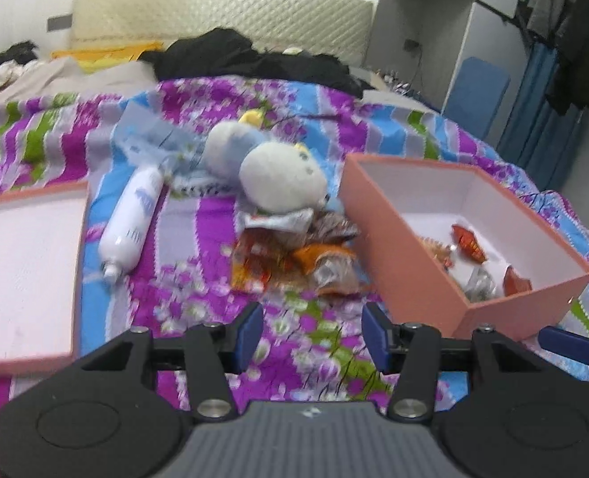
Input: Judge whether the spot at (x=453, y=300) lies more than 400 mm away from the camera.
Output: no
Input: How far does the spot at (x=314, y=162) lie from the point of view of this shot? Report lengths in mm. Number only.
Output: 492
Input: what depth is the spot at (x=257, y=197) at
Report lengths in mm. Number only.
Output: 483
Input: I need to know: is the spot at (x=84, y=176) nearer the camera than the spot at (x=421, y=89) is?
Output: yes
